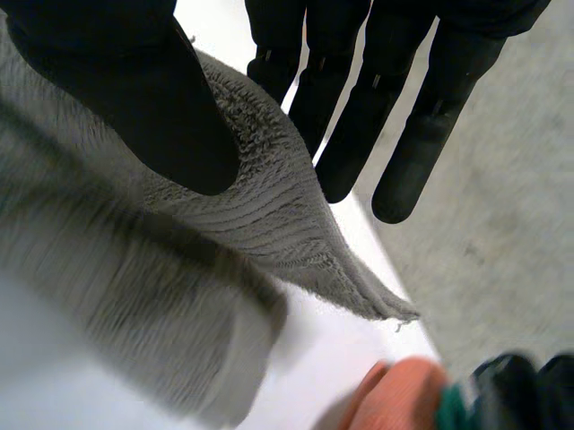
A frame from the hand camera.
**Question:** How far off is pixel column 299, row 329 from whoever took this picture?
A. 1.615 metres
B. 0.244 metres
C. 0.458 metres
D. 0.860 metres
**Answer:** B

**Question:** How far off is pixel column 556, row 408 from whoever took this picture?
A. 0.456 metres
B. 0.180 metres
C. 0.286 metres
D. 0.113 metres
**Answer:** B

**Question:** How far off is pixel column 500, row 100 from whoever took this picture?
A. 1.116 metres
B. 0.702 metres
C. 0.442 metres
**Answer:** C

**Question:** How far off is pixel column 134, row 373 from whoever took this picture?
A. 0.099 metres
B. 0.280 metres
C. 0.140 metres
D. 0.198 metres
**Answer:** C

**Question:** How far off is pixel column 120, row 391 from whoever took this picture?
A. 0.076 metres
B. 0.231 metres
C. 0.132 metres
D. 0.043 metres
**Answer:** C

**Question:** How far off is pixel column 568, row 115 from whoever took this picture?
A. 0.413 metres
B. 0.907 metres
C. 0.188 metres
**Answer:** A

